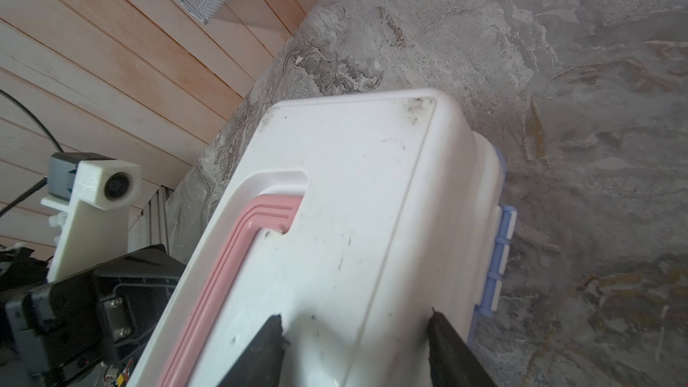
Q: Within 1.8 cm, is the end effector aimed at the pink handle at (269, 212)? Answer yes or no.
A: no
